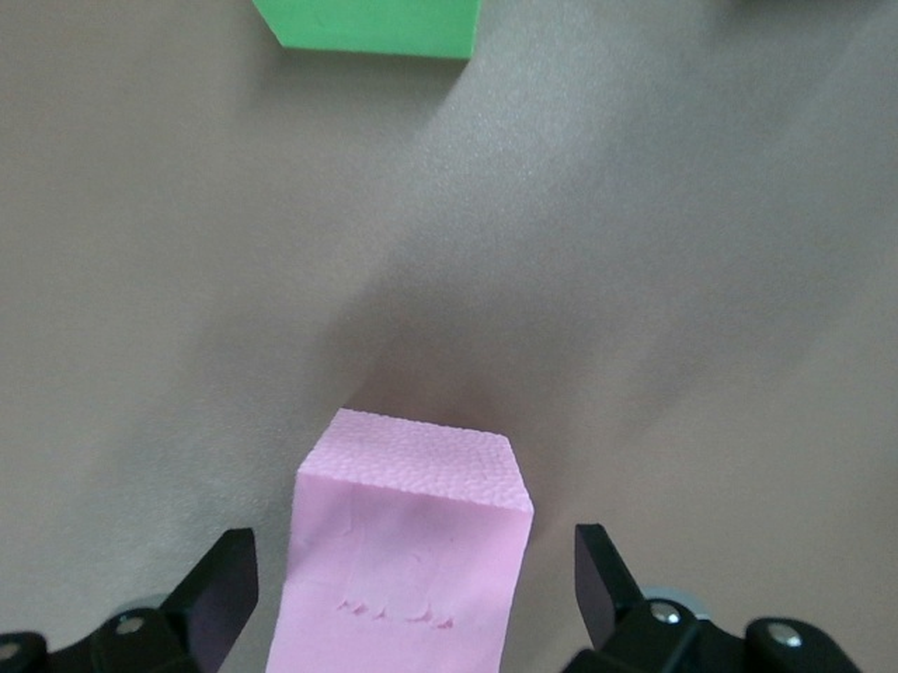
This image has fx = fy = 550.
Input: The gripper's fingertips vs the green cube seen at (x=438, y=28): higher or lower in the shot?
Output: lower
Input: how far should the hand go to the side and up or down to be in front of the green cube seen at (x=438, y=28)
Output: 0.3 in right / 5.9 in up
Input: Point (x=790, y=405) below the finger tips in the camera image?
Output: no
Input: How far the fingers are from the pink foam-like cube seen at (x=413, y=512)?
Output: 1.3 in
